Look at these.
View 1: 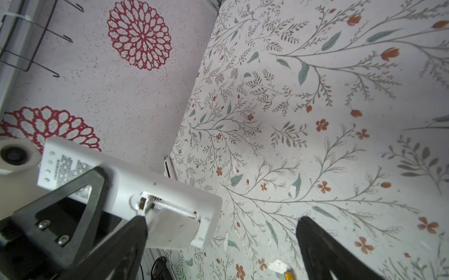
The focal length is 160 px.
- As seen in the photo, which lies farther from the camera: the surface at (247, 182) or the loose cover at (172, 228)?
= surface at (247, 182)
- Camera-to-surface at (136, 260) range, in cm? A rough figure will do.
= 8
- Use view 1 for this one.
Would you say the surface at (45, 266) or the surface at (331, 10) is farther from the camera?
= surface at (331, 10)
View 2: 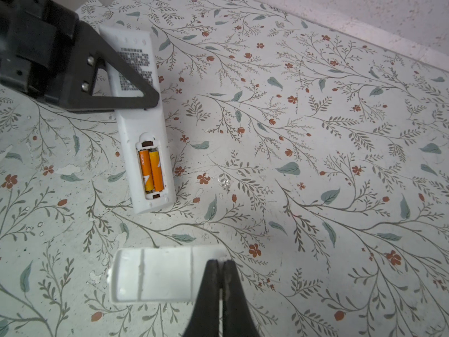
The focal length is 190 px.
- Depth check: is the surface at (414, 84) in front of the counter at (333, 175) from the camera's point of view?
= nope
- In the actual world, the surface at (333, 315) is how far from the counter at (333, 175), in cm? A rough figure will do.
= 16
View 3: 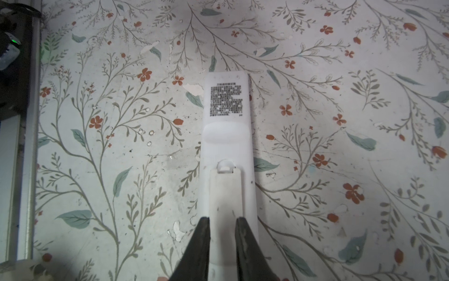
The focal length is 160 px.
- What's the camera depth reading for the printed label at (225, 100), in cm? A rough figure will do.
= 16
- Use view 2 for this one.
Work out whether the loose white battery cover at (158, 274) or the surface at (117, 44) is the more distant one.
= surface at (117, 44)
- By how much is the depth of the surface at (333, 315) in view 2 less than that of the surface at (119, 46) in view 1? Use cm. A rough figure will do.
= 23
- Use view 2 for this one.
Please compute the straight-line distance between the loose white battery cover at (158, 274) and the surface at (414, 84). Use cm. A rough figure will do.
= 50
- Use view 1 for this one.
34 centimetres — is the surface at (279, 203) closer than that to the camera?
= yep
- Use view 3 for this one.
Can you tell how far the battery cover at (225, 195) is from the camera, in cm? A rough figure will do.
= 12
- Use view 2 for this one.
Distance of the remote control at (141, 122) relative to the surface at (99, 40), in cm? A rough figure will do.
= 7
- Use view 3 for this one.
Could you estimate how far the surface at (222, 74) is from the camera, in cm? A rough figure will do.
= 17
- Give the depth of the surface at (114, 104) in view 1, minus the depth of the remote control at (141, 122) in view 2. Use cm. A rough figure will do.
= 25
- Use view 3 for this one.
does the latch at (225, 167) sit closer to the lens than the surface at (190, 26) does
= yep
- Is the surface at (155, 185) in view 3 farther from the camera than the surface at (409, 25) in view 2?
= nope
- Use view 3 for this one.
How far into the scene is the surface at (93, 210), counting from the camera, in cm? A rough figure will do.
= 15
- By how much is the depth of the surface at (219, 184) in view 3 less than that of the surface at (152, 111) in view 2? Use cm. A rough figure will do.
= 8
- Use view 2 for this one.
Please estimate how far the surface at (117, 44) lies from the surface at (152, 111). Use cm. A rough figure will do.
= 6
